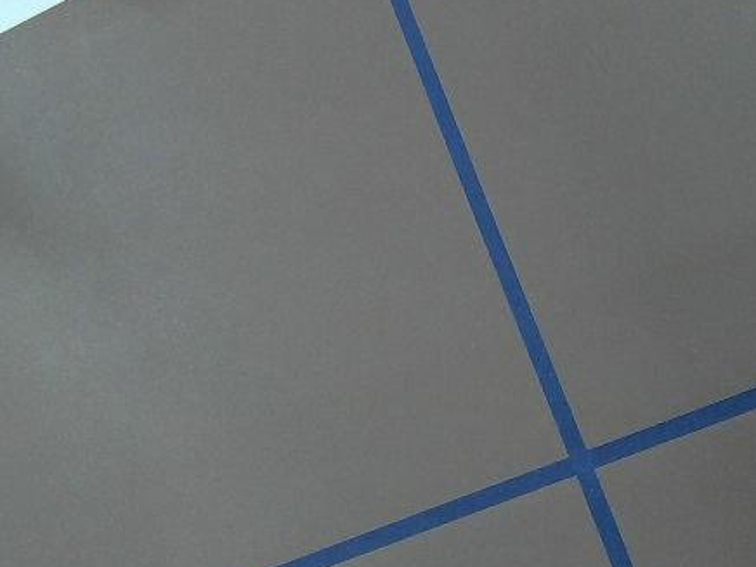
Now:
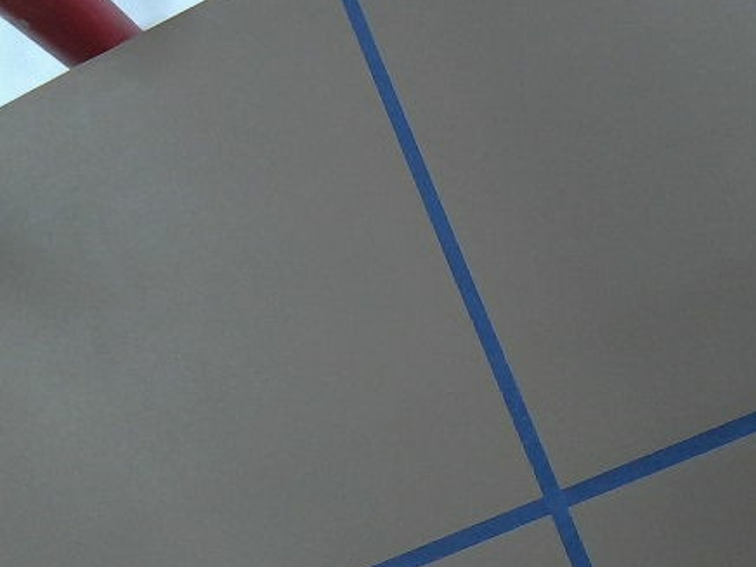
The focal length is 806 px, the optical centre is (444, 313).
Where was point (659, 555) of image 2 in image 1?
[690, 520]
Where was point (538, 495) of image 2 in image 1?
[563, 455]
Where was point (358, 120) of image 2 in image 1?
[378, 56]
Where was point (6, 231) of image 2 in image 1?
[1, 168]
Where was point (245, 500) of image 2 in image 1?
[254, 454]
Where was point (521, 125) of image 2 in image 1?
[553, 65]
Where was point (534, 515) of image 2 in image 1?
[559, 476]
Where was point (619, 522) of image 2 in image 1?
[649, 485]
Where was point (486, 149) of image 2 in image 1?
[515, 90]
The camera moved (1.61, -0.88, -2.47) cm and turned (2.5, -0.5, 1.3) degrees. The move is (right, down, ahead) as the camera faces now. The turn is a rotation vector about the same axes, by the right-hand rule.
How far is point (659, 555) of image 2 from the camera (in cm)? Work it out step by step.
Same point in image 1: (690, 520)
Lens distortion: small
Corrected for the turn = (690, 520) rotated by (-2.5, 0.5, -1.3) degrees = (706, 553)
Disparity in x = 706 - 659 = 47 px
Pixels from centre = 706 - 444 = 262 px
Depth = (focal length * move right - pixels from centre * move ahead) / disparity = (806 * 1.61 - 262 * (-2.47)) / 47 = (1297.66 - (-647.14)) / 47 = 1944.8 / 47 = 41.4 cm
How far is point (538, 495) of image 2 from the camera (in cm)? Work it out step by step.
Same point in image 1: (563, 455)
Lens distortion: small
Corrected for the turn = (563, 455) rotated by (-2.5, 0.5, -1.3) degrees = (575, 489)
Disparity in x = 575 - 538 = 37 px
Pixels from centre = 575 - 444 = 131 px
Depth = (focal length * move right - pixels from centre * move ahead) / disparity = (806 * 1.61 - 131 * (-2.47)) / 37 = (1297.66 - (-323.57)) / 37 = 1621.23 / 37 = 43.8 cm
